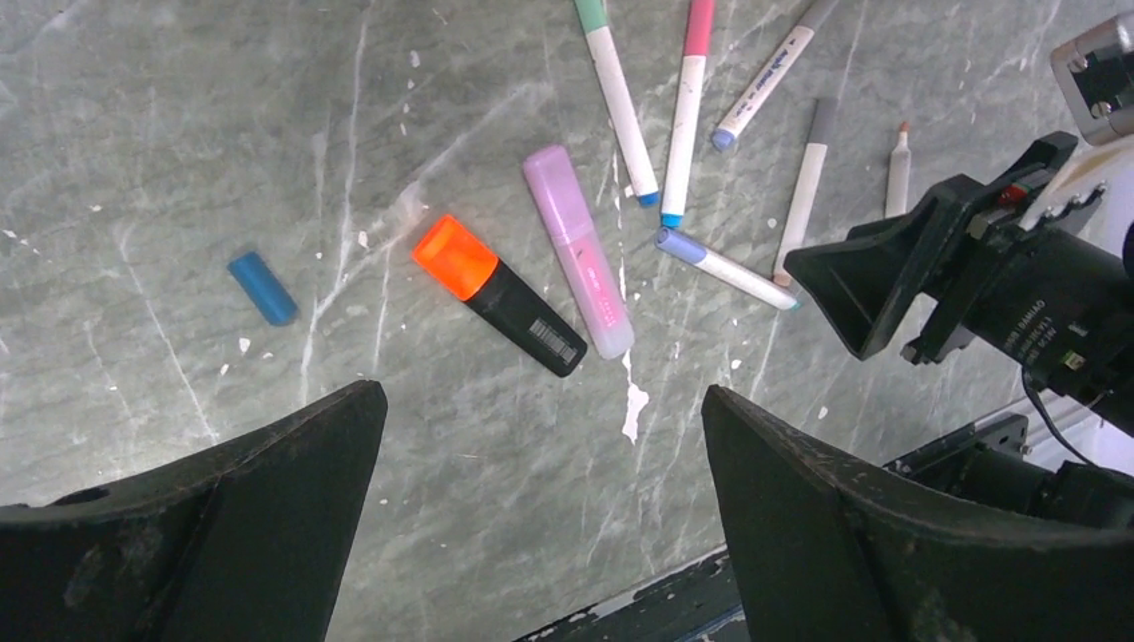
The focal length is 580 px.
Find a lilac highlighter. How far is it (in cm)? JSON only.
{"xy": [548, 170], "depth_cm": 27.4}
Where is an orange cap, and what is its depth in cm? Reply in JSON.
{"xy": [455, 257], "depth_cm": 26.3}
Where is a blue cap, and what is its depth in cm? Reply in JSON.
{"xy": [674, 244], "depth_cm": 32.9}
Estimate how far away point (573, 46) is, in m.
0.286
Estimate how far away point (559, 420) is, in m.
0.328
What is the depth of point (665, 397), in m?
0.361
